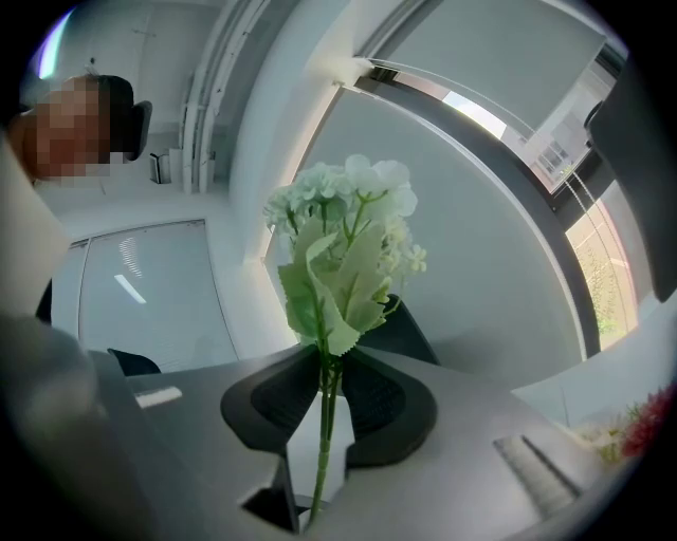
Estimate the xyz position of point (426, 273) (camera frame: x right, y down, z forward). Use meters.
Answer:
(0.225, 0.016, 0.367)

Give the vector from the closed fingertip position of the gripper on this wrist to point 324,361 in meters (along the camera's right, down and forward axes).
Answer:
(-0.001, 0.009, -0.011)

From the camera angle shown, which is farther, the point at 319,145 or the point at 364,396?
the point at 319,145

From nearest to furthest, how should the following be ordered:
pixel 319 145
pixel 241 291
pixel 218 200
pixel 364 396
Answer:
1. pixel 364 396
2. pixel 319 145
3. pixel 241 291
4. pixel 218 200

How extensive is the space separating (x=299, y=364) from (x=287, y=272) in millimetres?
53

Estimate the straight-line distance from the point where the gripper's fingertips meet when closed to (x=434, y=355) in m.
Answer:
0.226

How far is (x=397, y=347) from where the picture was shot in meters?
0.264

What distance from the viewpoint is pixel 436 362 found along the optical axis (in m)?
0.216

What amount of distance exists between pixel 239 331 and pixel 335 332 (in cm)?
114.5

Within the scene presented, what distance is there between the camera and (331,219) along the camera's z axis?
98mm

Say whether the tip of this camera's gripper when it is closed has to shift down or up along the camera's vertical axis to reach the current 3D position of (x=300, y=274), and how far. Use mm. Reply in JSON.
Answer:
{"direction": "up", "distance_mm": 49}

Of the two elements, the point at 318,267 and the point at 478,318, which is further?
the point at 478,318

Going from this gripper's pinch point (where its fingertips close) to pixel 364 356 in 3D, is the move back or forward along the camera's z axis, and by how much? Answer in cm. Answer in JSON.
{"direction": "back", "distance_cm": 2.5}

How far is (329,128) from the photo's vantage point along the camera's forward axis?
1.656 feet

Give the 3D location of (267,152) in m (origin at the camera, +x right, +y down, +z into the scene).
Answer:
(-0.316, -0.522, 0.604)

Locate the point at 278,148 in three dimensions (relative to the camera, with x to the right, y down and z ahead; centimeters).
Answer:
(-26.0, -53.4, 60.0)

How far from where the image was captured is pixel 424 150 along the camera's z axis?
30.9 cm

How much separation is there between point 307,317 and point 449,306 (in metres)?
0.385

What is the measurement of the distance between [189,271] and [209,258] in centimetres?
18.8

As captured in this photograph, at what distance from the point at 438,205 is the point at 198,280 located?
1445 millimetres

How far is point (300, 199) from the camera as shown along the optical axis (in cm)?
9.9

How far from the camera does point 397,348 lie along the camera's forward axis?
0.264 m

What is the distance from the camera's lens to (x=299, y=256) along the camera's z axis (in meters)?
0.092

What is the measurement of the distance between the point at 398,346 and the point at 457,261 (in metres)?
0.230

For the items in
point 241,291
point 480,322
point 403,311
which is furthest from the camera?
point 241,291

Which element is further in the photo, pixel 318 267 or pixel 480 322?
pixel 480 322

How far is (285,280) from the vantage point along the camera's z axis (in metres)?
0.092
